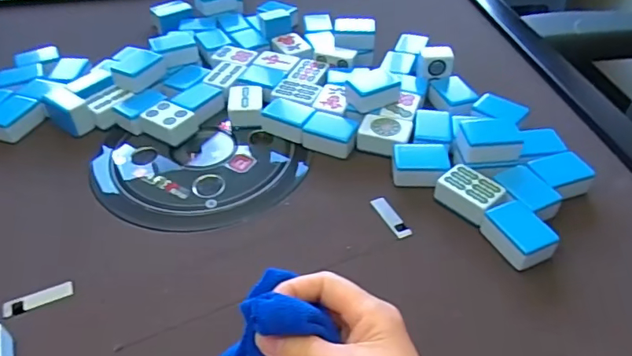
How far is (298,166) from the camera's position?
520 millimetres

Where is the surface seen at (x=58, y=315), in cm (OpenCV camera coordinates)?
(-20.2, 10.8, 39.2)

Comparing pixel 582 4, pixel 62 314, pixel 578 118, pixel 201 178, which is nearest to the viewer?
pixel 62 314

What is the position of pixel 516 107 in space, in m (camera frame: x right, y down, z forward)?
(0.216, -0.076, 0.544)

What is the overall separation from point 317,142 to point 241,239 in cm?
13.9

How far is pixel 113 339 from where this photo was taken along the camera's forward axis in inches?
14.97

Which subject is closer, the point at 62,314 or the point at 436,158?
the point at 62,314

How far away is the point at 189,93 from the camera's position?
0.57 meters

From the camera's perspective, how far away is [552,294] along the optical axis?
1.348 feet

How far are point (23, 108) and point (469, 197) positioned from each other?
0.49m

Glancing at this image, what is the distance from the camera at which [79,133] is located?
556 millimetres

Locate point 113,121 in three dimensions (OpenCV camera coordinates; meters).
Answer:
(-0.231, -0.065, 0.570)

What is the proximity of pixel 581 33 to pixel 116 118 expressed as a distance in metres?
0.73

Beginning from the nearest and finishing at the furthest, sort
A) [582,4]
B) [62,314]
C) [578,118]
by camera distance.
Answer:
1. [62,314]
2. [578,118]
3. [582,4]

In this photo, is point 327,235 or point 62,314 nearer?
point 62,314

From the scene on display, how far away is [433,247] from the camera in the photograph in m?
0.44

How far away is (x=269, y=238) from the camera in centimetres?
45.4

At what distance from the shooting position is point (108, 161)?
1.728 ft

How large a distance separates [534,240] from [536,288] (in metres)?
0.04

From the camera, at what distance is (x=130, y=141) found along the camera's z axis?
0.55m

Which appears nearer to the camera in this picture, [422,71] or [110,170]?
[110,170]

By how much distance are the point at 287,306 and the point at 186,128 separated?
321mm

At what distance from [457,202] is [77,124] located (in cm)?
41.0
